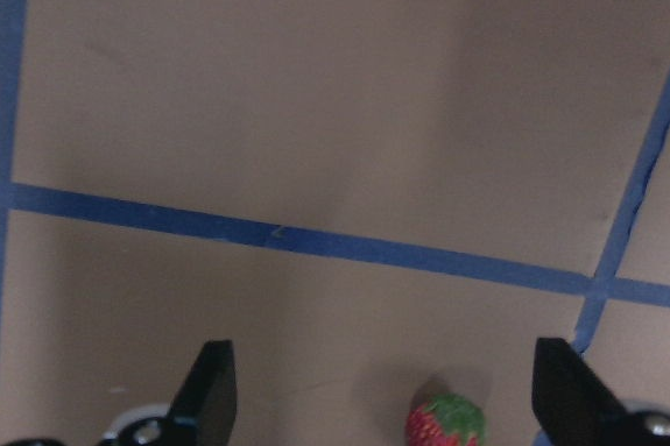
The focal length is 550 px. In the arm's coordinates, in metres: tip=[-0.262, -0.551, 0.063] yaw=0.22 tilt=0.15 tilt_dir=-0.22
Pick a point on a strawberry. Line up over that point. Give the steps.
Strawberry: pixel (444, 431)
Where the gripper would land: (355, 289)
Offset right in the picture ≈ 0.031 m
Offset up in the picture ≈ -0.051 m
Picture right, in the arm's axes = (cos(yaw), sin(yaw)) = (cos(0.22), sin(0.22)) = (0.976, 0.218)
Picture up, in the arm's axes = (-sin(yaw), cos(yaw)) = (-0.218, 0.976)
Move = offset right × picture right + offset up × picture up = 0.031 × (0.976, 0.218) + (-0.051) × (-0.218, 0.976) = (0.041, -0.043) m
Goal = tip + move = (-0.262, -0.551) + (0.041, -0.043) = (-0.221, -0.594) m
Length of the move = √(0.041² + (-0.043)²) = 0.059 m
Already lined up (within 0.02 m)? 0.059 ≥ 0.02, so no
